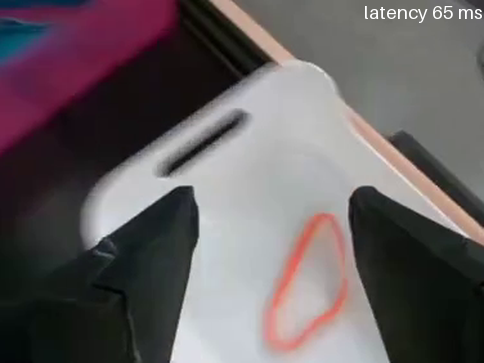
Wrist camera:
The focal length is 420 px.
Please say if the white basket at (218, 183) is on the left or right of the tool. Left.
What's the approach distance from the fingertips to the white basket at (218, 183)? 12.3 cm.
